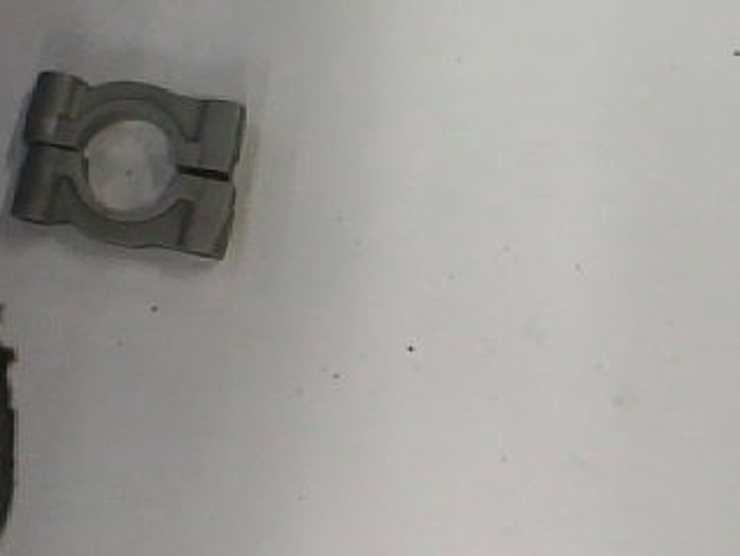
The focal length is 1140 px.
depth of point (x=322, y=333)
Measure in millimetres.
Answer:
292 mm
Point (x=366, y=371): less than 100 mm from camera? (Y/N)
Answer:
N
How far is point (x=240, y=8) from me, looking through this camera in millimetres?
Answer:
300 mm
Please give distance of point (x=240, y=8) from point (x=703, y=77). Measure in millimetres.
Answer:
128 mm
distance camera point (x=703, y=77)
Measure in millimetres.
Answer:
307 mm
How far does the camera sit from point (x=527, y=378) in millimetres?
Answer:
294 mm
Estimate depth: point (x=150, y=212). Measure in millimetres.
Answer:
281 mm
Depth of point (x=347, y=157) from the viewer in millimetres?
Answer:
297 mm
